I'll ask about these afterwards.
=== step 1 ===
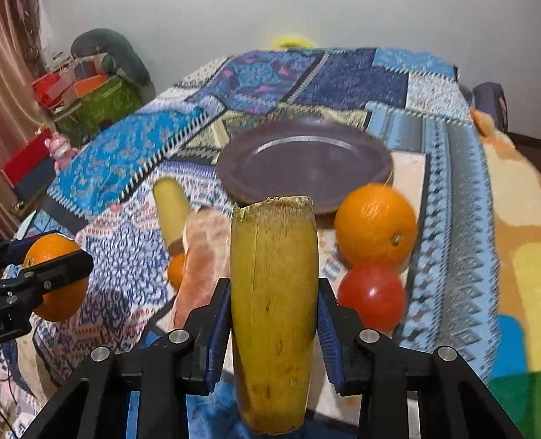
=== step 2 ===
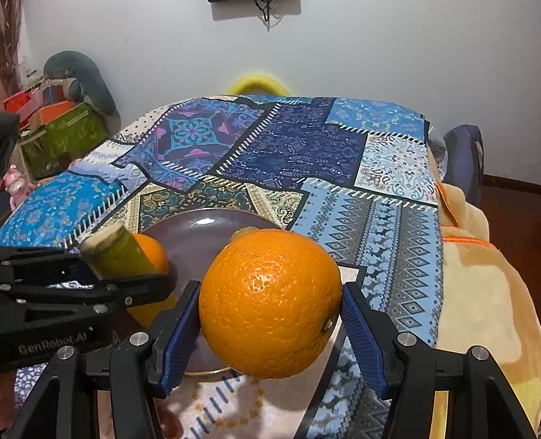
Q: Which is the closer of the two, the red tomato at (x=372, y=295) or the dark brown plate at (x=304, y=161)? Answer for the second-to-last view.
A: the red tomato
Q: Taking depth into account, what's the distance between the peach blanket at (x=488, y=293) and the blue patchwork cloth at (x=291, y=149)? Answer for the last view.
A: 0.357 m
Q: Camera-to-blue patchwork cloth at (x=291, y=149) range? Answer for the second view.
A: 0.431 m
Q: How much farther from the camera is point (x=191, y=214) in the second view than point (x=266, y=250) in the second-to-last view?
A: 0.202 m
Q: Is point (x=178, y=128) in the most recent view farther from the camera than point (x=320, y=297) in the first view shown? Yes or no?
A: yes
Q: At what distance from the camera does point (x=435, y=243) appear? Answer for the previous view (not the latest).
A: 0.201 m
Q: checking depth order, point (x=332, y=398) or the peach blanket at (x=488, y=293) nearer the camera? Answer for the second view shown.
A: point (x=332, y=398)
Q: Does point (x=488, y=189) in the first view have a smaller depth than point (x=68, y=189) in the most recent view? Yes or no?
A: yes
